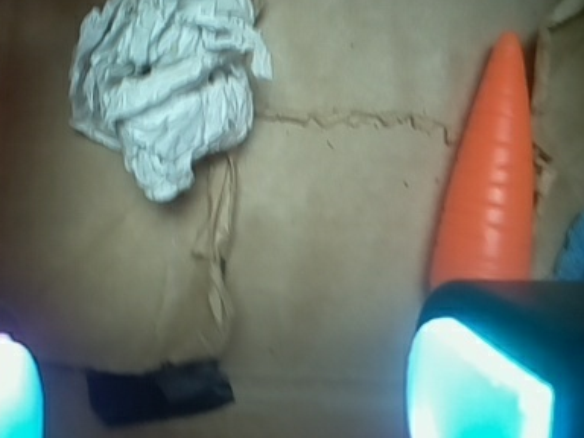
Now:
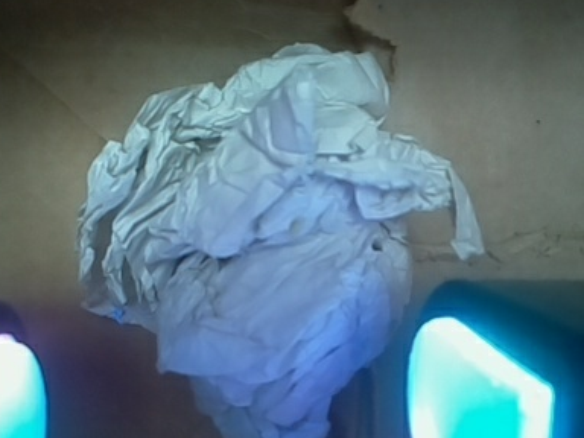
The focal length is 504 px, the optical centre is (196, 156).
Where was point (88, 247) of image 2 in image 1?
[77, 72]
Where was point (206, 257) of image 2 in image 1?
[133, 68]
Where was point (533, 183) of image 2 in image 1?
[345, 80]
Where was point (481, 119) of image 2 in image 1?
[316, 40]
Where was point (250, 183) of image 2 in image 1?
[155, 27]
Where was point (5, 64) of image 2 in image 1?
out of view
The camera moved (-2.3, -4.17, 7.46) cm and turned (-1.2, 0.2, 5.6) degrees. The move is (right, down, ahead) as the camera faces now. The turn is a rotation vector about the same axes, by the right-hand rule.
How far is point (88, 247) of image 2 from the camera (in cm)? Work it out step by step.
In image 1: (77, 72)
Lens distortion: small
Without the rotation = (77, 72) rotated by (1.2, -0.2, -5.6) degrees = (67, 73)
Disparity in y = 73 - 247 = -174 px
Pixels from centre = 73 - 156 = -83 px
Depth = (focal length * move down - pixels from centre * move ahead) / disparity = (504 * (-4.17) - (-83) * 7.46) / (-174) = (-2101.68 - (-619.18)) / (-174) = -1482.5 / (-174) = 8.5 cm
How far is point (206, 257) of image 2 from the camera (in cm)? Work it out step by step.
In image 1: (133, 68)
Lens distortion: small
Without the rotation = (133, 68) rotated by (1.2, -0.2, -5.6) degrees = (122, 64)
Disparity in y = 64 - 257 = -193 px
Pixels from centre = 64 - 156 = -92 px
Depth = (focal length * move down - pixels from centre * move ahead) / disparity = (504 * (-4.17) - (-92) * 7.46) / (-193) = (-2101.68 - (-686.32)) / (-193) = -1415.36 / (-193) = 7.3 cm
